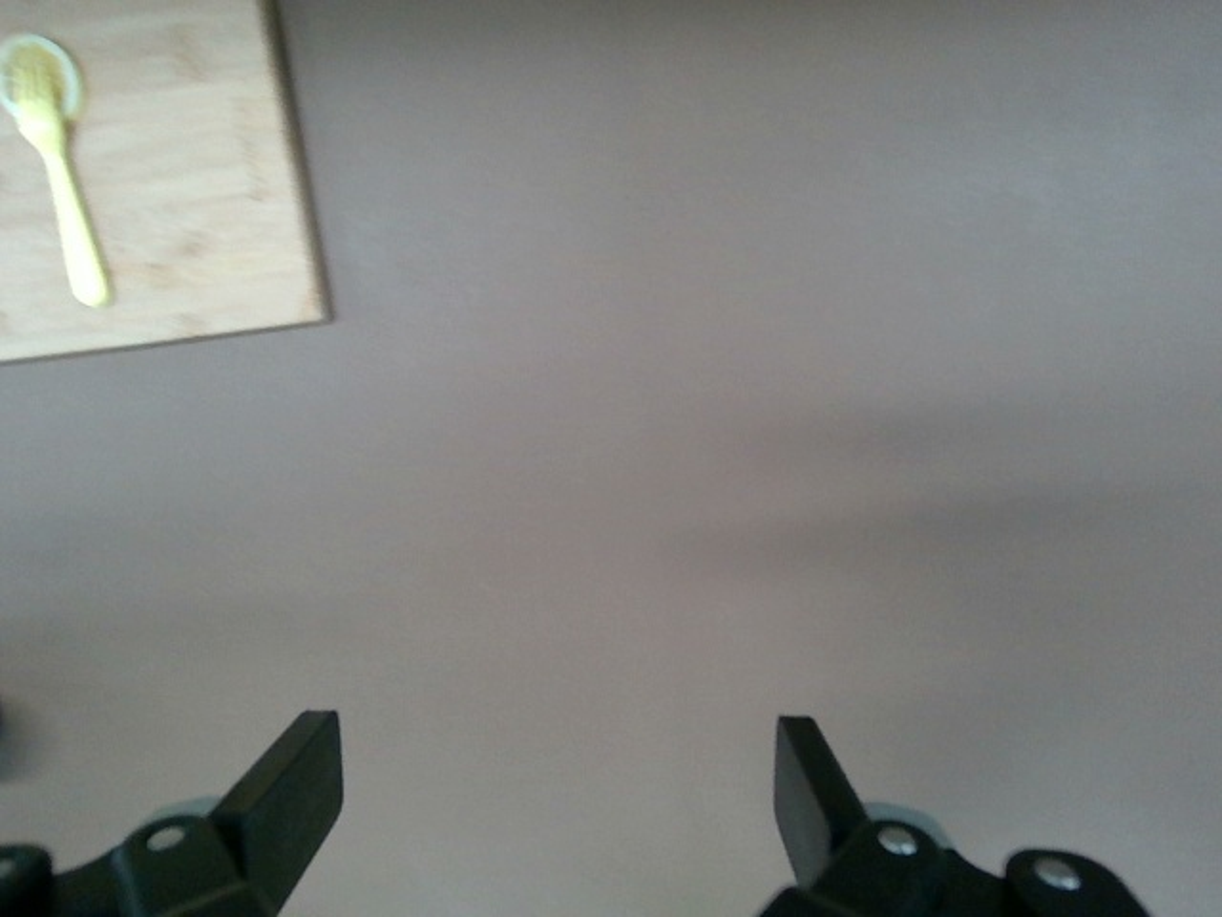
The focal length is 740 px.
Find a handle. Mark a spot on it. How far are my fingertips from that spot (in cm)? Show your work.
Where the fingertips would meet: pixel (567, 730), depth ≈ 16.4 cm
Handle: pixel (83, 258), depth ≈ 53.0 cm
Forward = object depth - fingertip depth = 53.0 - 16.4 = 36.6 cm
Right of the fingertips ≈ -37.6 cm
Down from the fingertips ≈ -20.7 cm
Distance = sqrt(forward^2 + right^2 + down^2) = sqrt(36.6^2 + (-37.6)^2 + (-20.7)^2) = 56.4 cm
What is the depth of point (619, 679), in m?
0.603
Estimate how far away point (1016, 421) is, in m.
0.554
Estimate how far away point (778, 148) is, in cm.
52.0
